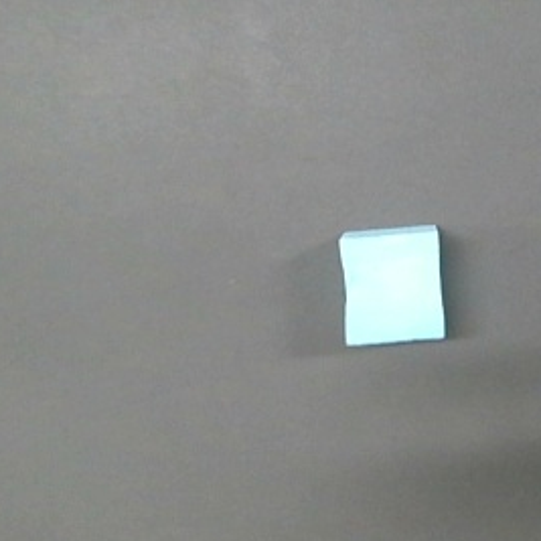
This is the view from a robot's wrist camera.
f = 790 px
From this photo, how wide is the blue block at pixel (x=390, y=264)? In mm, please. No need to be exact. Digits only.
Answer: 54
